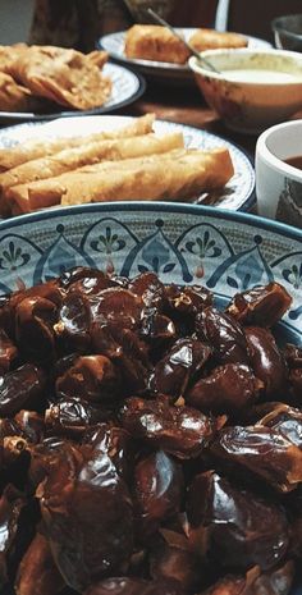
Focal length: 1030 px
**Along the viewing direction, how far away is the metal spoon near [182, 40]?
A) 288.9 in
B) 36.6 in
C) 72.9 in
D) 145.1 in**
B) 36.6 in

